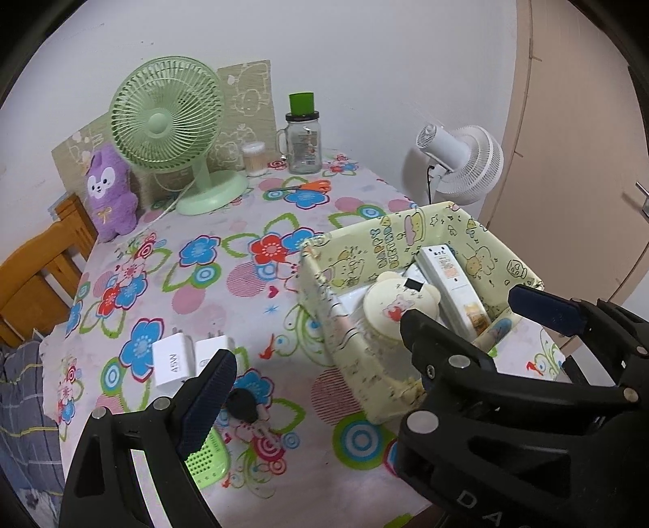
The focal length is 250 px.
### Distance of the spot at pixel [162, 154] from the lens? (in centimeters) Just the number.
30.5

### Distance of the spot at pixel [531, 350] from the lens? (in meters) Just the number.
0.233

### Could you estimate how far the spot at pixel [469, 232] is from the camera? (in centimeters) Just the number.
24.9

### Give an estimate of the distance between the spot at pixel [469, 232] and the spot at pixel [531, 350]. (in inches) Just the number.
6.9

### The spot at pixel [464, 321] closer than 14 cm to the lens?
no

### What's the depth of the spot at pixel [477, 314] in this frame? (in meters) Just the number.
0.234

